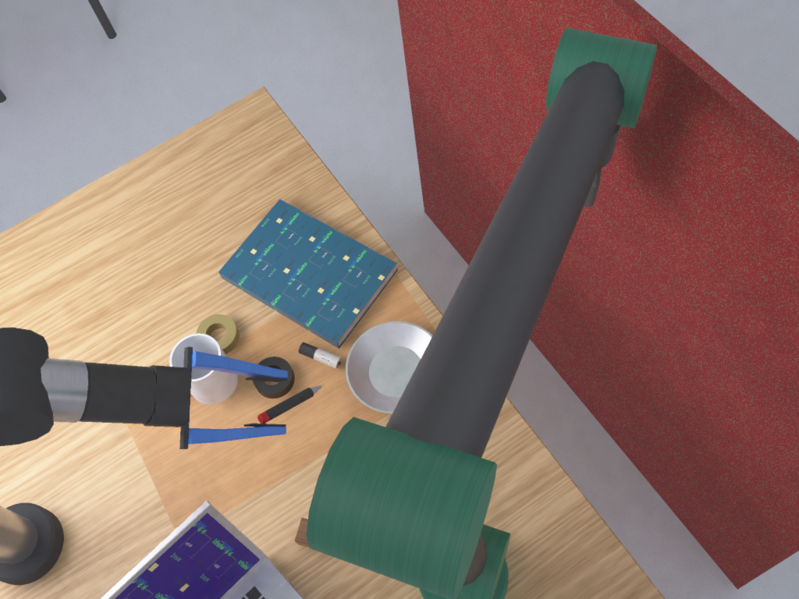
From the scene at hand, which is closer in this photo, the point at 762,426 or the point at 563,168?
the point at 563,168

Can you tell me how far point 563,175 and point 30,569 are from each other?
0.894 m

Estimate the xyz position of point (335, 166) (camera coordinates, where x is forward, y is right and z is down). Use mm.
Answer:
(2345, -173, -362)

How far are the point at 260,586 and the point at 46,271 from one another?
0.646 meters

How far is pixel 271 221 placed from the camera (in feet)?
4.594

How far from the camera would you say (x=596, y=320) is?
5.326ft

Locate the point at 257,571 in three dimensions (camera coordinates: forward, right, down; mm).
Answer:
(1155, -190, 364)

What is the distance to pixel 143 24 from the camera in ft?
8.740

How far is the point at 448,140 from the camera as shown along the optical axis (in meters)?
1.790

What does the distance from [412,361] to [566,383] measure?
2.654 ft

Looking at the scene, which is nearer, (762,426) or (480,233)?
(762,426)

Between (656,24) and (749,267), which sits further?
(749,267)

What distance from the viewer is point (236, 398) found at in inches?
50.62

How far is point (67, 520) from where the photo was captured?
1.225 m

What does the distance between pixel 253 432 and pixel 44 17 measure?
7.377 ft

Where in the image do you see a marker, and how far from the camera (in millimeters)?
(288, 404), 1009 millimeters

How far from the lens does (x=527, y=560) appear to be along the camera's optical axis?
1140 mm

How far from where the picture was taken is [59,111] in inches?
99.76
